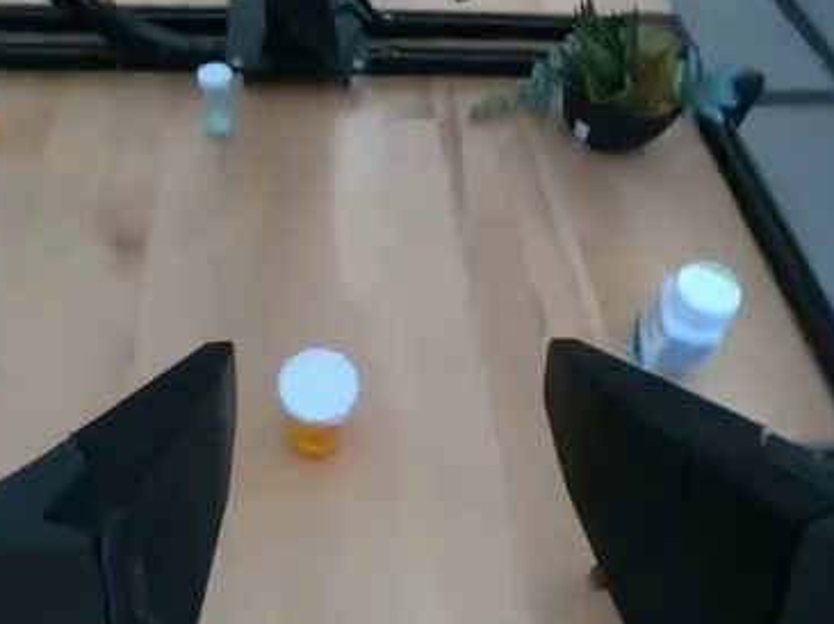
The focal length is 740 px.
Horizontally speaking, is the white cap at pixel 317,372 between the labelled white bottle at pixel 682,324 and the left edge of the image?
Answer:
Yes
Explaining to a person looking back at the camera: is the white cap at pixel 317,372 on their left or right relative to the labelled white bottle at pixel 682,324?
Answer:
Right
